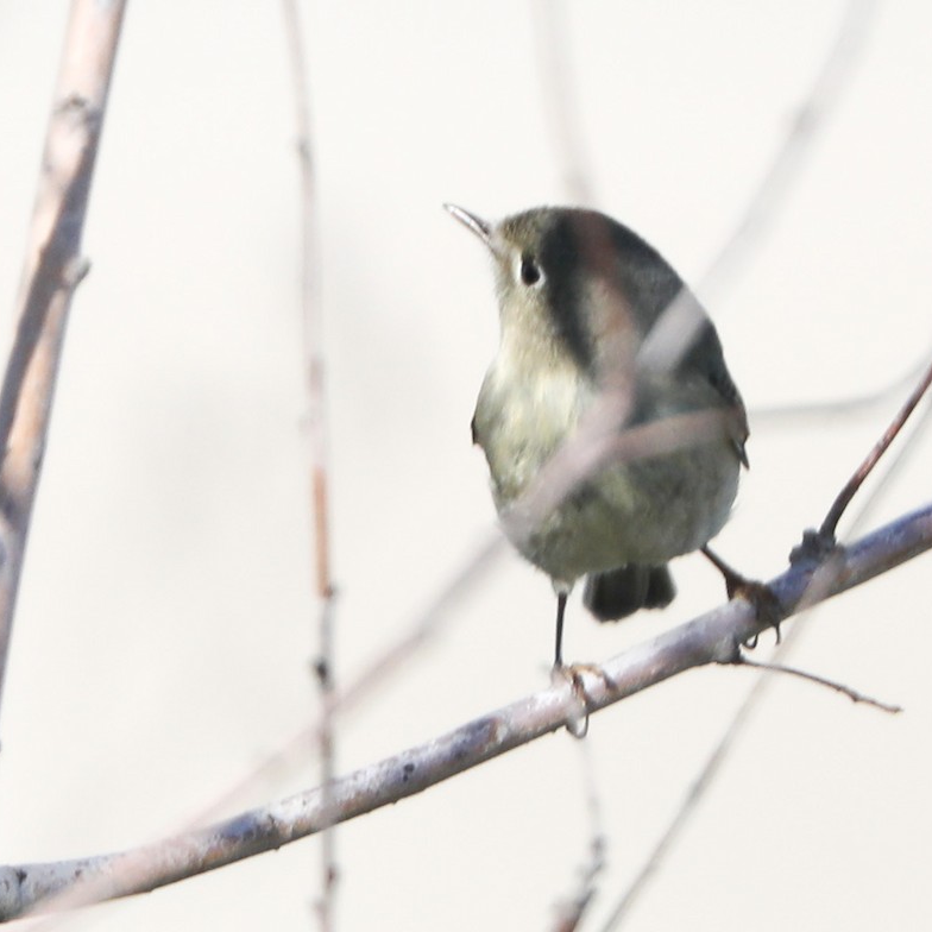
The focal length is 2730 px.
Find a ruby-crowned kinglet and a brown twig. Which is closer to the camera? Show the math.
Ruby-crowned kinglet: at (583, 367), depth ≈ 50.5 cm
Brown twig: at (818, 681), depth ≈ 38.9 cm
Comparison: 38.9 < 50.5
Closer: brown twig
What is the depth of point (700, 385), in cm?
52.1
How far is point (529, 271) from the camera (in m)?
0.51
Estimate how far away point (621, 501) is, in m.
0.50
